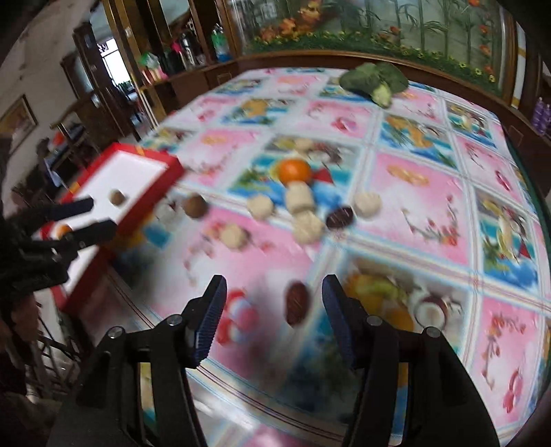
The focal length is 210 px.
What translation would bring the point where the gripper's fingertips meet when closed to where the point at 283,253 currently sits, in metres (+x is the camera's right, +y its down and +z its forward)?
(0.008, -0.014, 0.047)

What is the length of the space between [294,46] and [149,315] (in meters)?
1.451

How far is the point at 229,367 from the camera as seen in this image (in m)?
0.126

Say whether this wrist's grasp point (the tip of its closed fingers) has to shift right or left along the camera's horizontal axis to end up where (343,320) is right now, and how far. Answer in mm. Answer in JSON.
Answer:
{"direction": "right", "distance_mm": 28}

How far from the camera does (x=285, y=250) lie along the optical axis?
0.585 ft

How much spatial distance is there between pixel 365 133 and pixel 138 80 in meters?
2.275

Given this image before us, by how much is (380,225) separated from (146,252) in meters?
0.241

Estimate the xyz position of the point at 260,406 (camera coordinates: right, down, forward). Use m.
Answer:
(-0.009, 0.122, 0.105)

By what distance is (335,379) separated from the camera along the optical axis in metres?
0.110

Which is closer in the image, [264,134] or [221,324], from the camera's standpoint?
[221,324]

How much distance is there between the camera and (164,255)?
196 millimetres

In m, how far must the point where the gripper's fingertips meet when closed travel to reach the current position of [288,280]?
0.035

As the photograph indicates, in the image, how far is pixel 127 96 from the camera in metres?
2.554

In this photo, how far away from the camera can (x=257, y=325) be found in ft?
0.471

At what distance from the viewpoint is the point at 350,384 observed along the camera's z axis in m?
0.105

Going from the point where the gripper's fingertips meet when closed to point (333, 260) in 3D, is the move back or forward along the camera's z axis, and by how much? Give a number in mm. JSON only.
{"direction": "forward", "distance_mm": 36}

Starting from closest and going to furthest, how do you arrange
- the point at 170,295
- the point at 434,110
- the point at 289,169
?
the point at 170,295, the point at 289,169, the point at 434,110

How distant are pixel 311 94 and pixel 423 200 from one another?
0.331 metres

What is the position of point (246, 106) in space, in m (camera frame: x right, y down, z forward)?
(-0.056, -0.253, 0.390)

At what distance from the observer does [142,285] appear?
0.585 ft

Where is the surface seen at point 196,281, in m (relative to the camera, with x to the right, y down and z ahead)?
(-0.067, 0.048, 0.174)

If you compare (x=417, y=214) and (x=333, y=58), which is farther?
(x=333, y=58)

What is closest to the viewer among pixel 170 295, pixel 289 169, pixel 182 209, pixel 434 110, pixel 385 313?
pixel 385 313

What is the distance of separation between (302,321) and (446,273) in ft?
0.431

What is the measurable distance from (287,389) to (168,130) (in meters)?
0.480

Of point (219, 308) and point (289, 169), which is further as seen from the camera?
point (289, 169)

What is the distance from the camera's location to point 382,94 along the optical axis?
0.965ft
